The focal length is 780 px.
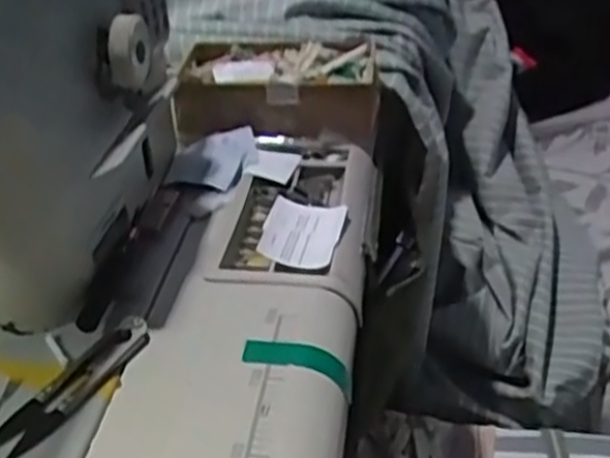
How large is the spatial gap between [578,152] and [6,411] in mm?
883

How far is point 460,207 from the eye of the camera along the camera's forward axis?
2.922ft

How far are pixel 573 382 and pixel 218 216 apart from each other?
481 millimetres

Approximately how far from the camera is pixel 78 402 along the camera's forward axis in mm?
384

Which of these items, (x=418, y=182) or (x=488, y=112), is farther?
(x=488, y=112)

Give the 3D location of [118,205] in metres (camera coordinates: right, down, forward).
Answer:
(-0.116, -0.015, 0.480)

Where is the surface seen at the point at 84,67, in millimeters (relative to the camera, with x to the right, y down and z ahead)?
(-123, -90, 427)

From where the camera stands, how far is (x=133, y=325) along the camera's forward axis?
0.423 metres

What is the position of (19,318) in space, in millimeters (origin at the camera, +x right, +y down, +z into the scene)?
(-157, 50, 425)

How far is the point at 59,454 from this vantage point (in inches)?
14.18

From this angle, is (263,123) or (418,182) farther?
(418,182)

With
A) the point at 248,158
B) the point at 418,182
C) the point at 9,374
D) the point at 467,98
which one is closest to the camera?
the point at 9,374

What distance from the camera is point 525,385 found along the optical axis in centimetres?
84.4

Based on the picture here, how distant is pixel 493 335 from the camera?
0.853 m

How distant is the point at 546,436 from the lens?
0.759 metres

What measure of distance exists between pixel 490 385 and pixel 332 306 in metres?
0.441

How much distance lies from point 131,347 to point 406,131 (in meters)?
0.333

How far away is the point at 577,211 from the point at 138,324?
73.4 centimetres

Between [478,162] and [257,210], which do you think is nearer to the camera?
[257,210]

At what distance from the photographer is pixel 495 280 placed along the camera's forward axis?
0.852 meters

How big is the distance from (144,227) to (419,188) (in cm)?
26.9

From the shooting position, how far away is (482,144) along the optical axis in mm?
906

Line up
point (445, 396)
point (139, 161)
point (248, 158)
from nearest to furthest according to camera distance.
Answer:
point (139, 161)
point (248, 158)
point (445, 396)
